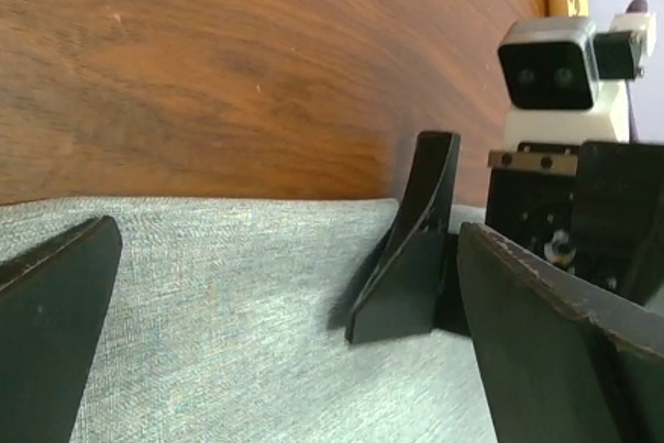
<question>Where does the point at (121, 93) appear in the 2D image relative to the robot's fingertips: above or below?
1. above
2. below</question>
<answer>1. above</answer>
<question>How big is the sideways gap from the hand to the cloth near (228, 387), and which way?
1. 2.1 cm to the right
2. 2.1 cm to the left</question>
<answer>2. 2.1 cm to the left</answer>
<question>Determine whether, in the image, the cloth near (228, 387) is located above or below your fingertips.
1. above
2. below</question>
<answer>2. below</answer>
